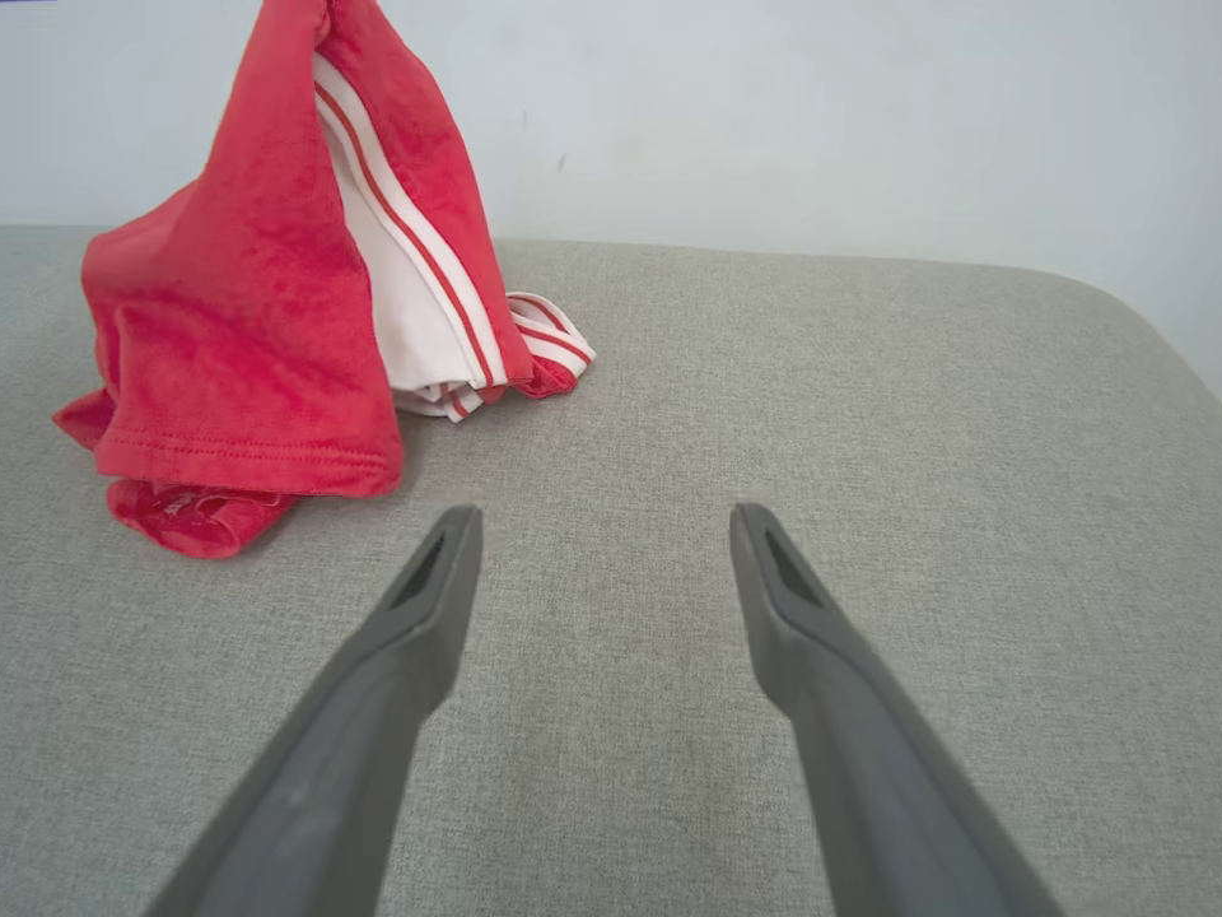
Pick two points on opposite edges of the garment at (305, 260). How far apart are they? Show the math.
Actual size ≈ 16.6 cm
Edge pixels: (102, 381), (470, 164)
Apparent size = √((470 − 102)² + (381 − 164)²) = 427 px
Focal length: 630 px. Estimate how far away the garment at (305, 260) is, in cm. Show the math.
Depth = focal length × actual size / apparent size = 630 × 16.6 / 427 = 24.5 cm
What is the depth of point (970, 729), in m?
0.205
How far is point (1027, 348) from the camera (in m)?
0.358
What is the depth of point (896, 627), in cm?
22.6
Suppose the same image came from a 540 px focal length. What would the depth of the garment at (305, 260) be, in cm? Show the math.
Depth = focal length × actual size / apparent size = 540 × 16.6 / 427 = 21.0 cm
